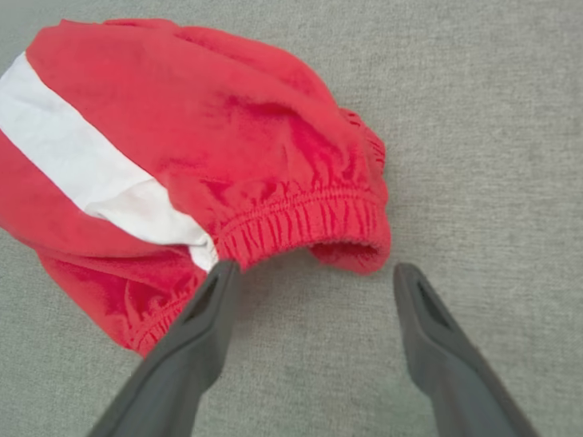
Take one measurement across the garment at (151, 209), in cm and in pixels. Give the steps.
True size ≈ 15.1 cm
Edge pixels: (70, 295), (296, 59)
Size in the image = √((296 − 70)² + (295 − 59)²) = 327 px
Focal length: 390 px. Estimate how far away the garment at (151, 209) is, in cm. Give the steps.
Depth = focal length × true size / size in the image = 390 × 15.1 / 327 = 18.0 cm
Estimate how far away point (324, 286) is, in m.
0.172
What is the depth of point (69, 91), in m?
0.193
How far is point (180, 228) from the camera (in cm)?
15.4
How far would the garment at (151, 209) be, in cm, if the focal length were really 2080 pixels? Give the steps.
Depth = focal length × true size / size in the image = 2080 × 15.1 / 327 = 96.0 cm
